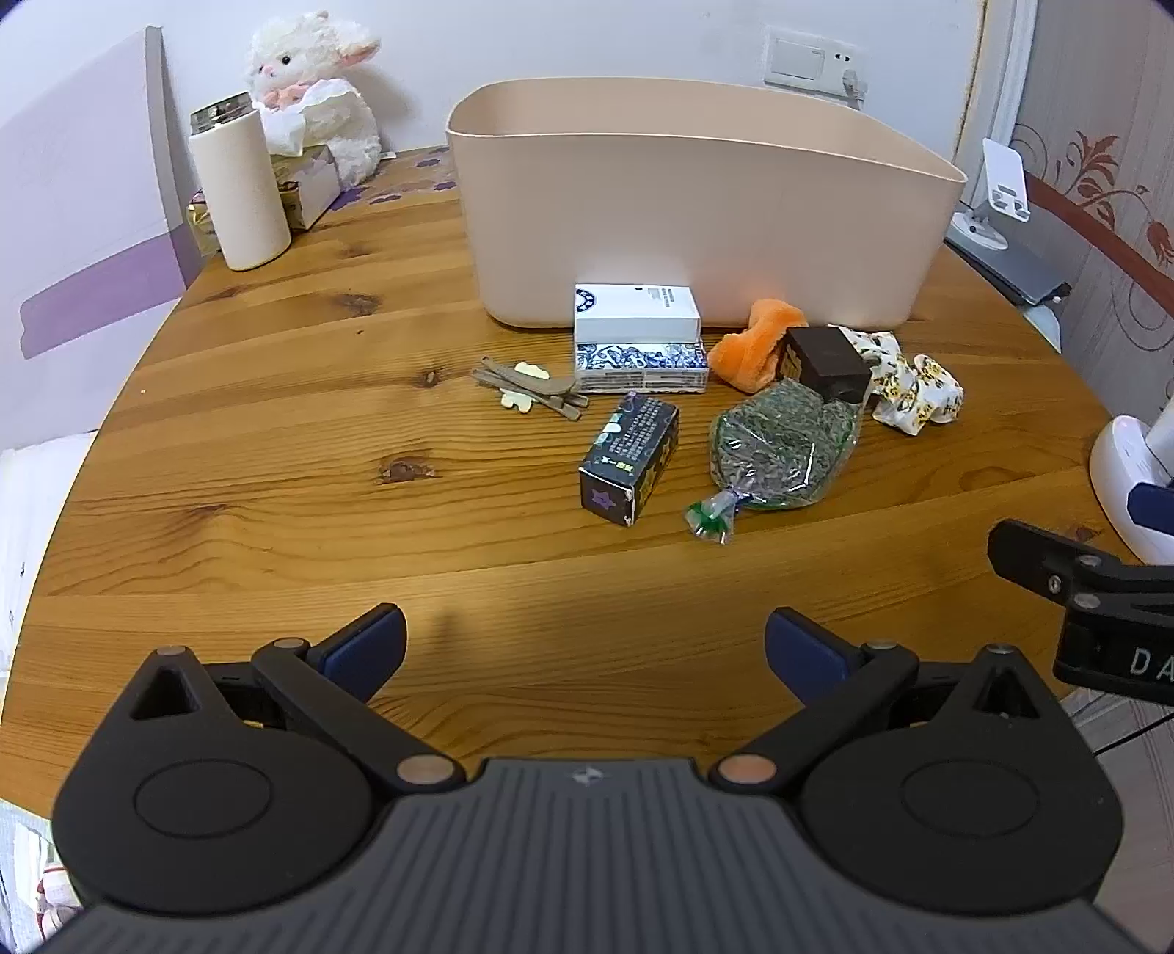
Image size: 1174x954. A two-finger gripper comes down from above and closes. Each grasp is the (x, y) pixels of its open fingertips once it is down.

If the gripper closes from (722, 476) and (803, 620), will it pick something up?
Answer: No

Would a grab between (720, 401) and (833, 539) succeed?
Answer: Yes

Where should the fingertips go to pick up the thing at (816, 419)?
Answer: [[694, 439], [857, 484]]

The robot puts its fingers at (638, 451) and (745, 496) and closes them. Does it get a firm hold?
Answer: No

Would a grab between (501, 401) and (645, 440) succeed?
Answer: No

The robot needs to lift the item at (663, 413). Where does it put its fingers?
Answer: [[580, 449], [681, 488]]

